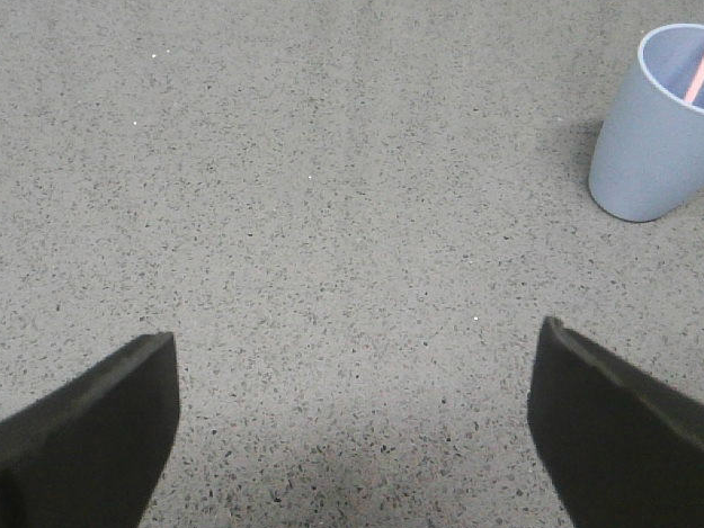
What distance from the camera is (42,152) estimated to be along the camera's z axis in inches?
14.84

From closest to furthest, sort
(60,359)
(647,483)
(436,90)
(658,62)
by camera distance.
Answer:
1. (647,483)
2. (60,359)
3. (658,62)
4. (436,90)

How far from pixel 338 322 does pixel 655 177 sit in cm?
20.1

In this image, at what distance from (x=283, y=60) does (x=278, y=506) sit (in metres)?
0.325

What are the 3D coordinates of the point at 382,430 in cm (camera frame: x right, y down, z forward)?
(1.6, 8.5, 28.9)

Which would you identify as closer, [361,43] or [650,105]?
[650,105]

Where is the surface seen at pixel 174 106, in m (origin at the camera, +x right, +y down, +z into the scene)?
(-0.131, -0.116, 0.404)

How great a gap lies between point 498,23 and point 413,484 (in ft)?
1.261

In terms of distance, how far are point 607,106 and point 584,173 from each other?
7.7 centimetres

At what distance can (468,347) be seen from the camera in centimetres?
31.4

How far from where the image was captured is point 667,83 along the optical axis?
33.5 centimetres

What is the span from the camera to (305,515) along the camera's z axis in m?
0.268

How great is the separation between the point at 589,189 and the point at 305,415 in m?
0.243

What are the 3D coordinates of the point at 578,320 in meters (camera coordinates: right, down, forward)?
(0.132, 0.033, 0.326)

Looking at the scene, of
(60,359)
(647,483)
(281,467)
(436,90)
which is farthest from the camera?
(436,90)

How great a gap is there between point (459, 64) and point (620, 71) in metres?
0.131

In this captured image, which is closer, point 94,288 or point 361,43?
point 94,288

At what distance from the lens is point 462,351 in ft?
1.026

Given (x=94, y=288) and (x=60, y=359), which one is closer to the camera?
(x=60, y=359)

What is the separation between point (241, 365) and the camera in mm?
304

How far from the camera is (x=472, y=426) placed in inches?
11.48

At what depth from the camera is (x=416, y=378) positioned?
304 millimetres

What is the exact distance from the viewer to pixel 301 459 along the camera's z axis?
0.919 feet
